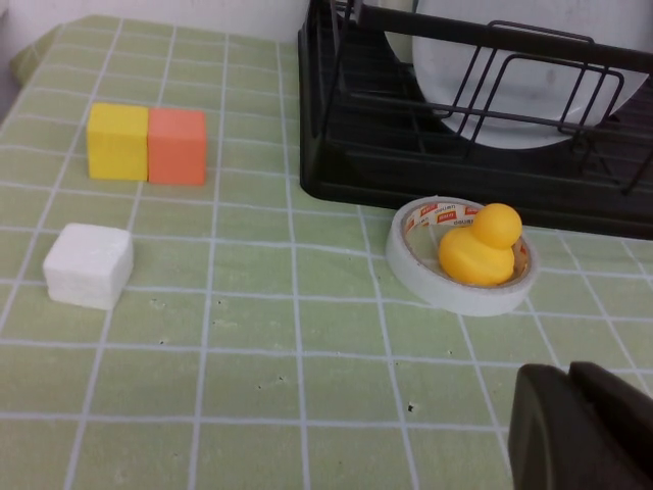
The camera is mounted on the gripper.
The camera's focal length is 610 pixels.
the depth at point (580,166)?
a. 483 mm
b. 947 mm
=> a
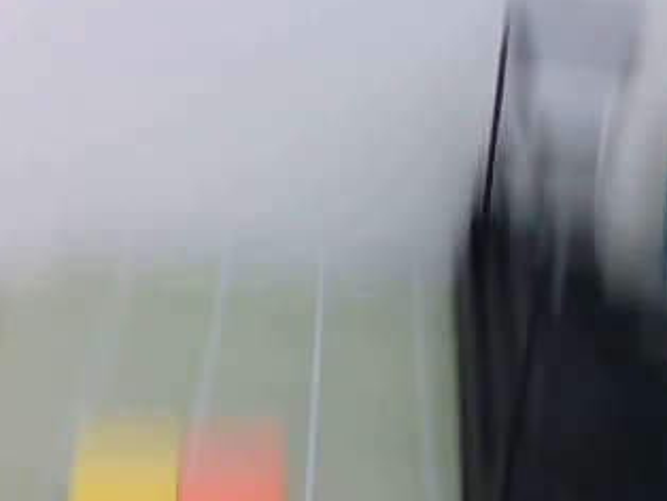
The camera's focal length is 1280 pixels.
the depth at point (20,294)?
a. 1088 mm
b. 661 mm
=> b
